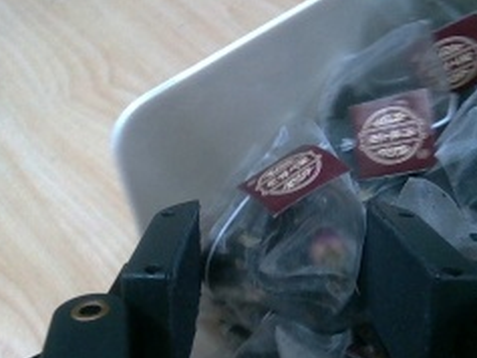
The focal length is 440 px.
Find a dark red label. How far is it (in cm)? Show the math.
Pixel: (459, 39)
Edge pixels: (455, 22), (475, 83)
Apparent size = sqrt((475 - 455)**2 + (83 - 22)**2) = 64 px
Real size ~ 1.6 cm
Distance from the camera = focal length * real size / apparent size = 440 * 1.6 / 64 = 11.0 cm
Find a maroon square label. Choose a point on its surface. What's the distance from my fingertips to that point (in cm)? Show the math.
Where the fingertips would meet: pixel (273, 244), depth ~ 11.2 cm
Maroon square label: pixel (391, 119), depth ~ 11.4 cm
Forward = object depth - fingertip depth = 11.4 - 11.2 = 0.2 cm
Right of the fingertips ~ 3.1 cm
Down from the fingertips ~ -3.3 cm
Straight-line distance = sqrt(forward**2 + right**2 + down**2) = sqrt(0.2**2 + 3.1**2 + (-3.3)**2) = 4.5 cm
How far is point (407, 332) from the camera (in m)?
0.07
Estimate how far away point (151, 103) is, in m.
0.09
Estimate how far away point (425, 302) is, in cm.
6.8
